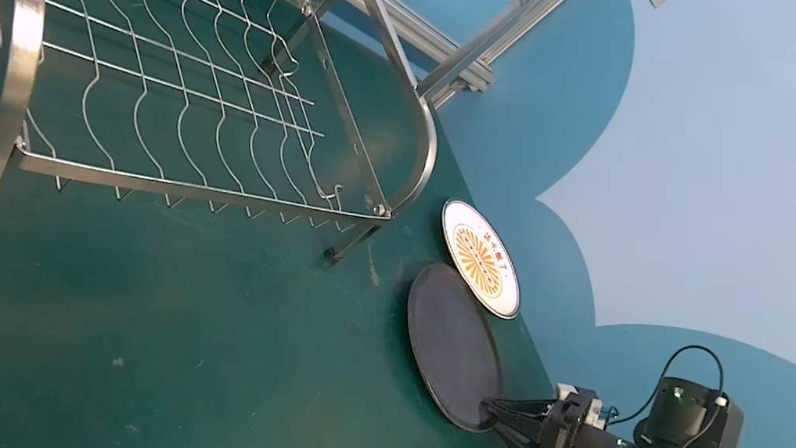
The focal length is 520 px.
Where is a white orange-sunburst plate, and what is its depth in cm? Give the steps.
Pixel: (480, 258)
Edges: (446, 203), (516, 313)
Span in pixels = √((516 - 446)² + (313 - 203)²) = 130 px
Actual span ≈ 17.1 cm
Distance = focal length · actual span / span in pixels = 520 · 17.1 / 130 = 68.4 cm
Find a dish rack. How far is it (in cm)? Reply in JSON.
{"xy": [24, 5], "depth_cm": 20.8}
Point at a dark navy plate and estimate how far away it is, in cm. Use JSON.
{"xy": [452, 342], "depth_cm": 59.5}
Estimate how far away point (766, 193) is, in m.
0.674
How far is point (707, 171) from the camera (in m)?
0.711
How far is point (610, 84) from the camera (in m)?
0.779
